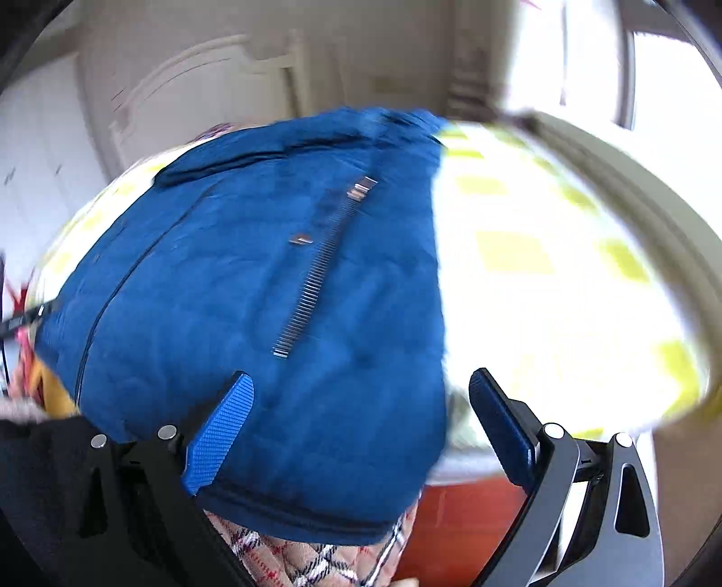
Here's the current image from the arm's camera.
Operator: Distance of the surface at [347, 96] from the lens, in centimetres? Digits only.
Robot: 102.0
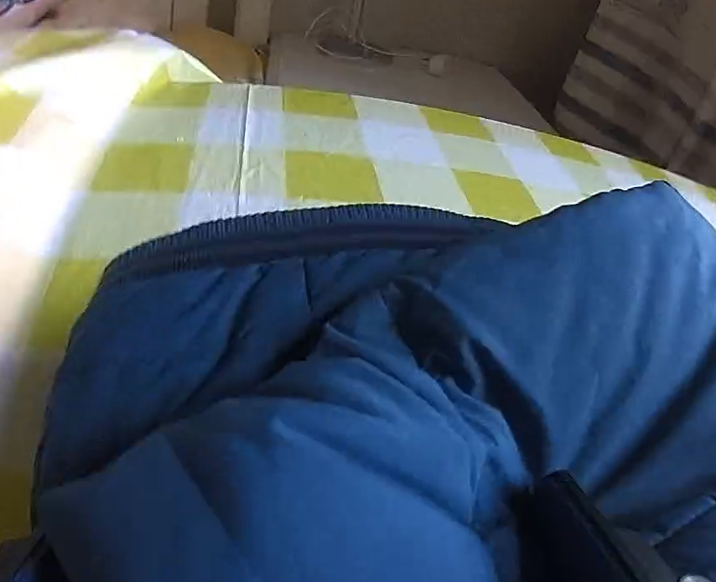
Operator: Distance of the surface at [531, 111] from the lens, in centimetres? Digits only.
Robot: 95.3
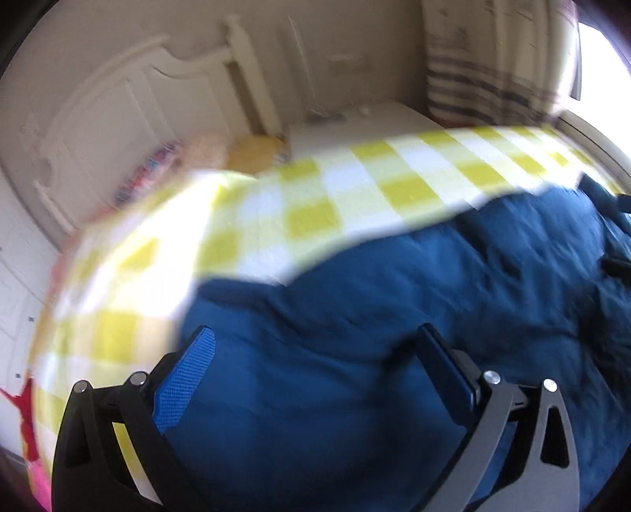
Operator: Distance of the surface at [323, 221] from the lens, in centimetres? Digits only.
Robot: 24.8
